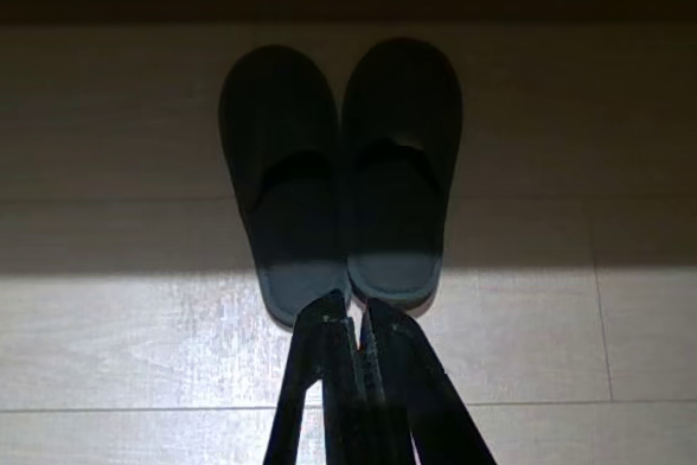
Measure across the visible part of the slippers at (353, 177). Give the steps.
True size ~ 20.3 cm
Opposite edges: (234, 194), (456, 164)
Size in pixels = sqrt((456 - 234)**2 + (194 - 164)**2) = 224 px
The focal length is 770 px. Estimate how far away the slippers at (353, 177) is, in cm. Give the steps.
Distance = focal length * true size / size in pixels = 770 * 20.3 / 224 = 69.8 cm
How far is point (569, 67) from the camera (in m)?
0.744
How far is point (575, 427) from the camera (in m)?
0.647
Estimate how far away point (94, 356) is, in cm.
66.2
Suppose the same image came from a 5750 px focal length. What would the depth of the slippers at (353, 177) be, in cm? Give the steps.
Distance = focal length * true size / size in pixels = 5750 * 20.3 / 224 = 521.1 cm
